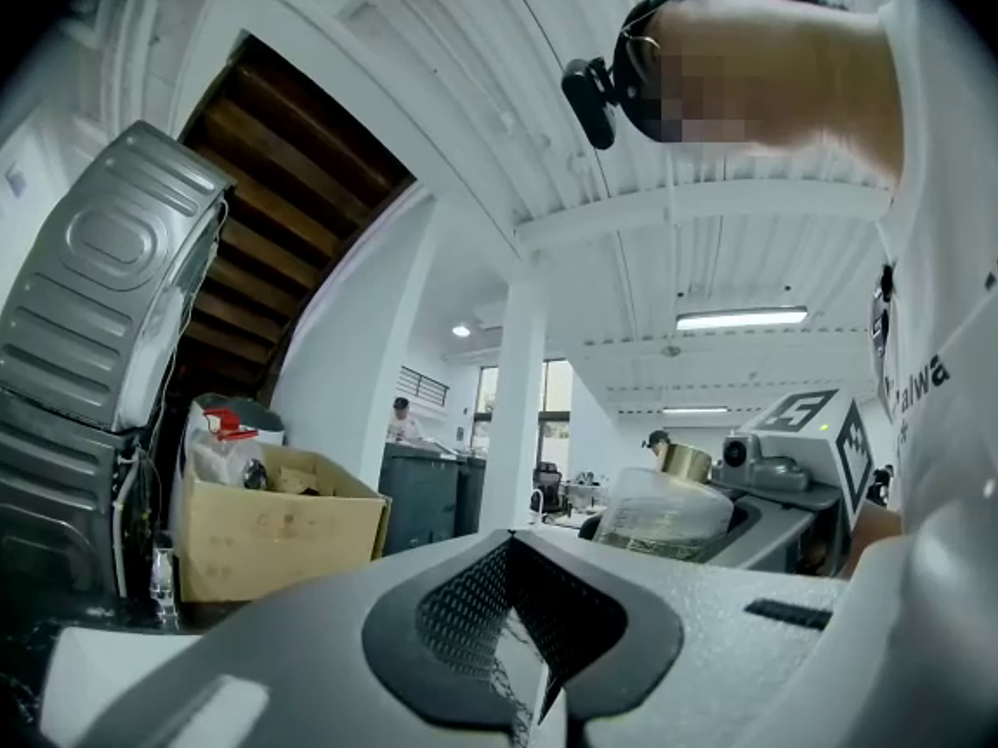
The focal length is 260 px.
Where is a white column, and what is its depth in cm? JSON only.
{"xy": [507, 488], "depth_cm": 153.0}
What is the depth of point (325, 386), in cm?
122.7
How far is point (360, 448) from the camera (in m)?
0.916
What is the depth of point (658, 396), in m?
4.503
